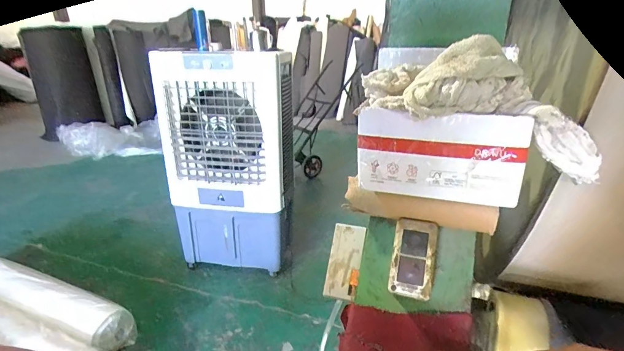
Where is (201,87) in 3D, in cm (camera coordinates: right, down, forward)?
(-63.8, -51.0, 202.9)

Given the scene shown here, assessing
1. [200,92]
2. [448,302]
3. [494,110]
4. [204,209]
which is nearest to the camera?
[494,110]

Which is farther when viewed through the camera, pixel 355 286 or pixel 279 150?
pixel 279 150

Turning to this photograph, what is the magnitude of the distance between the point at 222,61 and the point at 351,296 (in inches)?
63.76

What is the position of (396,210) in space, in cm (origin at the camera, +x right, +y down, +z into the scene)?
(9.3, 3.8, 38.6)

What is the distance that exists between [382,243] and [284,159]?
1677 millimetres

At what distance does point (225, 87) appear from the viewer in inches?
80.39

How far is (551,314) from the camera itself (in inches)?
21.31

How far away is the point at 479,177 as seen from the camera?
0.32m

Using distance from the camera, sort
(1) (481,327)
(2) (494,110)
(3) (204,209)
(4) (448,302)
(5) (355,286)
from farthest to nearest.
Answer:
(3) (204,209)
(1) (481,327)
(5) (355,286)
(4) (448,302)
(2) (494,110)

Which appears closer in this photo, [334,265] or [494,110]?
[494,110]

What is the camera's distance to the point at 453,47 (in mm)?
313

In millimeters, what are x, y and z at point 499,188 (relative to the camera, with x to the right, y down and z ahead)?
(171, 12, 319)

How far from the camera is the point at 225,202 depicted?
226.2 cm

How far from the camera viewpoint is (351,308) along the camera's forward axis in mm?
393

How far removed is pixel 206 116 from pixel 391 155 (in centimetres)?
195.7

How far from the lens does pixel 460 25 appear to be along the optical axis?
1.217 feet

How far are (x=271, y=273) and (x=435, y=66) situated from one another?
237.9 cm

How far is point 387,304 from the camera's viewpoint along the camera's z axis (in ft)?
1.26

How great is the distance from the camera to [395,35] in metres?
0.40

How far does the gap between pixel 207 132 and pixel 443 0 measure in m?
1.92

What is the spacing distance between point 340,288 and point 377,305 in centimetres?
4.8

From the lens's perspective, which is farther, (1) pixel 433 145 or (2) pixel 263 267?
(2) pixel 263 267
